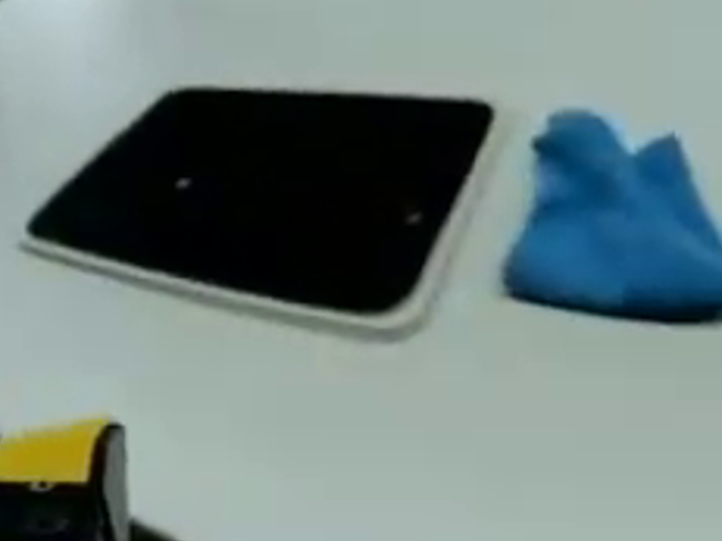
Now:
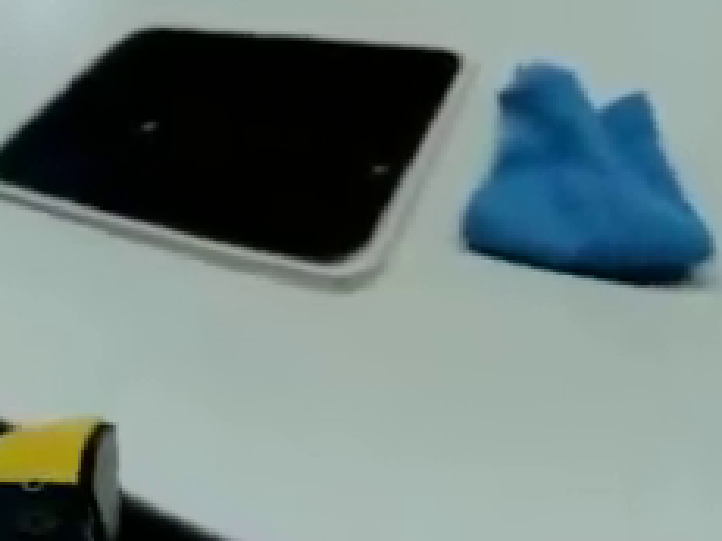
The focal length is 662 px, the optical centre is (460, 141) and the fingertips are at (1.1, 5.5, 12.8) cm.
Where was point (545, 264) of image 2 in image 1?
[585, 308]
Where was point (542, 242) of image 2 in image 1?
[581, 286]
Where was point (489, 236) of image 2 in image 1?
[529, 283]
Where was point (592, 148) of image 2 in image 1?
[627, 192]
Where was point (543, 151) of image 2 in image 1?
[579, 197]
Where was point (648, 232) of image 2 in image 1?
[685, 273]
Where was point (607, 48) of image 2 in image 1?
[637, 90]
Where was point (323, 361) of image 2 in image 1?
[371, 411]
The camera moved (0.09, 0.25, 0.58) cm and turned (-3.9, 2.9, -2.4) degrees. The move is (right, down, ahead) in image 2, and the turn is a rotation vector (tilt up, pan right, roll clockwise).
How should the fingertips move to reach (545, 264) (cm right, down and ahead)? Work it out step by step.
Same point in image 1: (585, 308)
Lens distortion: small
Corrected for the turn = (585, 308) rotated by (3.9, -2.9, 2.4) degrees = (543, 264)
Shift in x = 543 - 545 = -2 px, too small to triangulate
Estimated depth: about 23.2 cm
Right of the camera = (x - centre x) * depth / focal length = (545 - 460) * 23.2 / 662 = 3.0 cm
Down from the camera = (y - centre y) * depth / focal length = (264 - 141) * 23.2 / 662 = 4.3 cm
Offset = (right, down, depth) - fingertips = (3.0, 4.3, 23.2) - (1.1, 5.5, 12.8) = (1.9, -1.2, 10.4) cm
Between the fingers? no
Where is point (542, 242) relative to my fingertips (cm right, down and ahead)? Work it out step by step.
Same point in image 1: (581, 286)
Lens distortion: small
Corrected for the turn = (581, 286) rotated by (3.9, -2.9, 2.4) degrees = (540, 243)
Shift in x = 540 - 542 = -2 px, too small to triangulate
Estimated depth: about 23.0 cm
Right of the camera = (x - centre x) * depth / focal length = (542 - 460) * 23.0 / 662 = 2.8 cm
Down from the camera = (y - centre y) * depth / focal length = (242 - 141) * 23.0 / 662 = 3.5 cm
Offset = (right, down, depth) - fingertips = (2.8, 3.5, 23.0) - (1.1, 5.5, 12.8) = (1.7, -2.0, 10.2) cm
Between the fingers? no
